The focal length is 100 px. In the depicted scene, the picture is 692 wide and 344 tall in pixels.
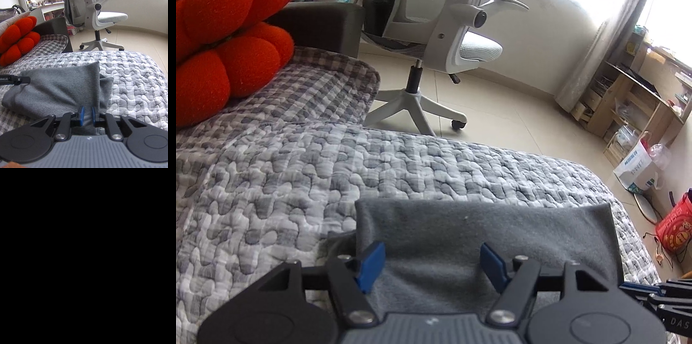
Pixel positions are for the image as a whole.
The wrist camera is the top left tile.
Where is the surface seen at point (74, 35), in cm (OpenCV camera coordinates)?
(-20.0, -99.8, 180.7)

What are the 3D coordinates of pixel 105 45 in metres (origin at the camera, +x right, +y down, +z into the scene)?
(0.245, -0.440, 1.020)

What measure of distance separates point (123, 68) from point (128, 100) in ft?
0.345

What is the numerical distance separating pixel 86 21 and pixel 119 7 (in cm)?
151.6

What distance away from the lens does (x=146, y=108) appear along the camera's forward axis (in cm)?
15.7

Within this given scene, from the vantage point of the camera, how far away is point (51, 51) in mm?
571

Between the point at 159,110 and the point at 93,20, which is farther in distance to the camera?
the point at 93,20

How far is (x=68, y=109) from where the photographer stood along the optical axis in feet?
0.501

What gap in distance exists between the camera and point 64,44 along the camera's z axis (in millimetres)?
620

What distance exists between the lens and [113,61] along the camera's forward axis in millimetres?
278

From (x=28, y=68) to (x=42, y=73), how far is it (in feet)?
0.555

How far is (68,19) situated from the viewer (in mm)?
722

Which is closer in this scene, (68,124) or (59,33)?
(68,124)

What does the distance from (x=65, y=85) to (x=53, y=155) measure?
0.163 m

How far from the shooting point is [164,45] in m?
1.101

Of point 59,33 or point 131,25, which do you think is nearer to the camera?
point 59,33

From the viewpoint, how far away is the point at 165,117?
13.1cm
